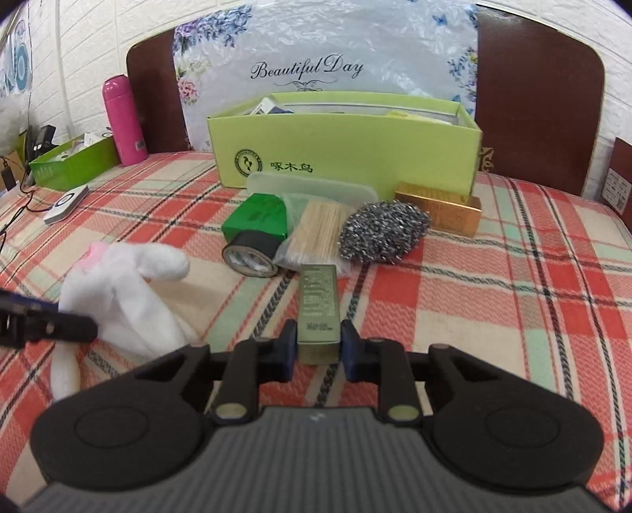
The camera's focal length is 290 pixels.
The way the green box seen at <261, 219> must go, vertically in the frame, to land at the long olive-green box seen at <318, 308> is down.
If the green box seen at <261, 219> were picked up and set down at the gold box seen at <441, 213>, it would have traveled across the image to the right.
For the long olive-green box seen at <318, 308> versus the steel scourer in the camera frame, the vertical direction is down.
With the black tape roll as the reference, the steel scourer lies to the right in the picture.
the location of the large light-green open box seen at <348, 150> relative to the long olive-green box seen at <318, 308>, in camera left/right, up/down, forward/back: 28 mm right, 123 mm up and 119 mm forward
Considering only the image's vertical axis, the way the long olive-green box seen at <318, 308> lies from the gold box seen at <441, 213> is down.
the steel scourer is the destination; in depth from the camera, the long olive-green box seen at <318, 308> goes farther
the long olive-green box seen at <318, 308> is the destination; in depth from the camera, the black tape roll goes closer
